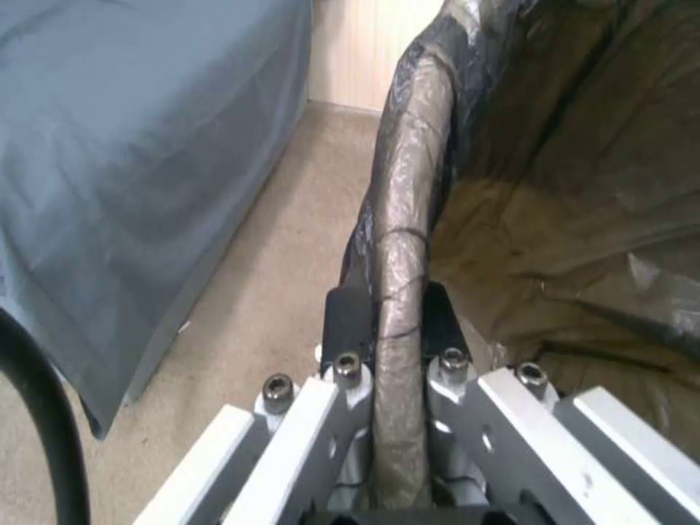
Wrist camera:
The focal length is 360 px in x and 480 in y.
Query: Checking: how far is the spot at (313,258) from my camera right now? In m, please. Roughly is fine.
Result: Around 0.72 metres
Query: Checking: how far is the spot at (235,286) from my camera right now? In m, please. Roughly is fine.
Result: Around 0.67 metres
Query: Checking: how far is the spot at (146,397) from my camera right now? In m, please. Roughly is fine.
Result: Around 0.56 metres
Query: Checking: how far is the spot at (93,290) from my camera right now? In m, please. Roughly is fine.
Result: Around 0.36 metres
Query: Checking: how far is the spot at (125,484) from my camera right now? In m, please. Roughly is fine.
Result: Around 0.49 metres
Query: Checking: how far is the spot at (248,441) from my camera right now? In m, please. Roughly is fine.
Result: Around 0.09 metres
